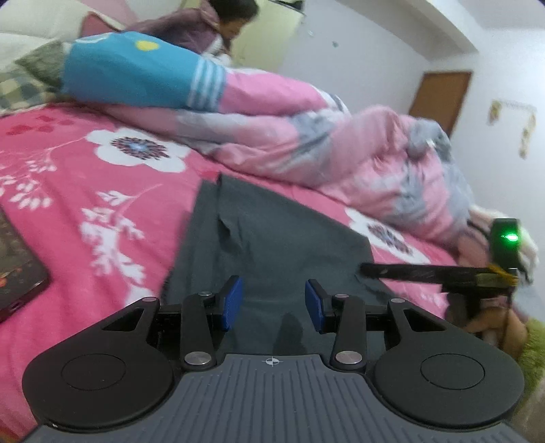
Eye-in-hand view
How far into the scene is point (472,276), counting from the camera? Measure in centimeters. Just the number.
18.0
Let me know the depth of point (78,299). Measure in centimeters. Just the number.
11.9
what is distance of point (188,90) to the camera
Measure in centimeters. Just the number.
48.8
